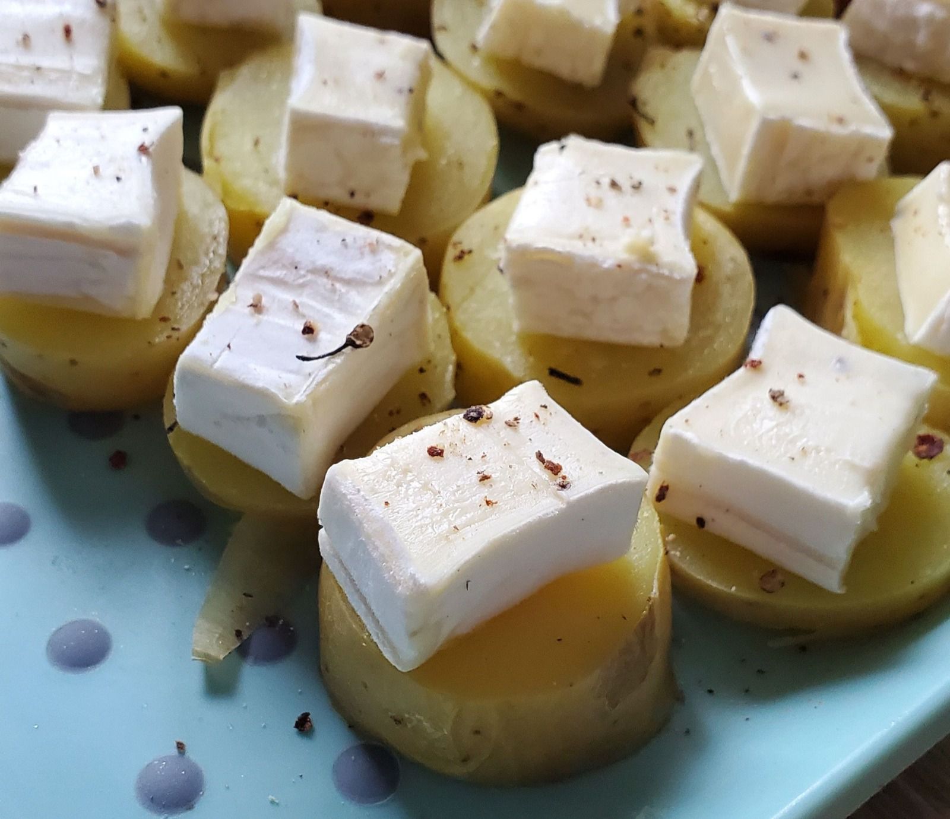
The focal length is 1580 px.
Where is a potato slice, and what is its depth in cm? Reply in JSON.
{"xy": [522, 676], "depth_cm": 18.0}
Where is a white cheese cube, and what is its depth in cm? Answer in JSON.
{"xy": [473, 518], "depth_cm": 17.5}
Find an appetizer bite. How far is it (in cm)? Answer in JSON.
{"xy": [496, 596], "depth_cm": 17.9}
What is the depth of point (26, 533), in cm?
20.5
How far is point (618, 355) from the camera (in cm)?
21.4
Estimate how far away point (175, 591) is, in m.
0.202
